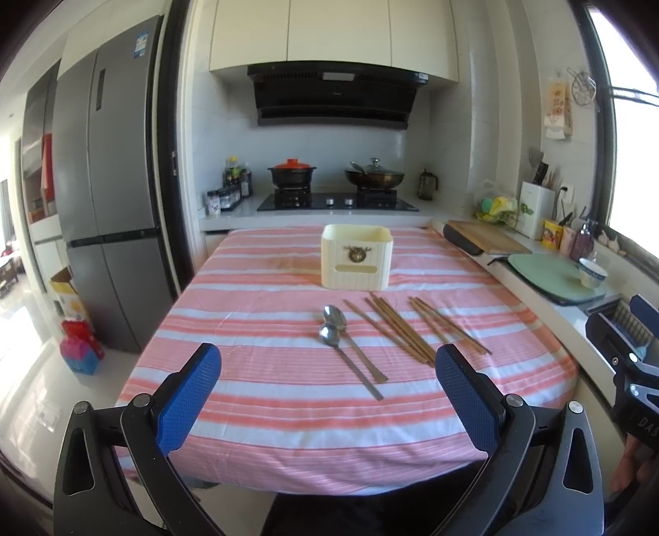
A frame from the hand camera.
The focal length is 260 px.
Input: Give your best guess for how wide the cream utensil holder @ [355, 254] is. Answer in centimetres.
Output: 15.8 cm
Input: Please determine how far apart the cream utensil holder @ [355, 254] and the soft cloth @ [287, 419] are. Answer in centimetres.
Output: 37.3 cm
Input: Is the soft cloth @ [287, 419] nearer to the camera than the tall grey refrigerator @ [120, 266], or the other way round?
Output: The soft cloth
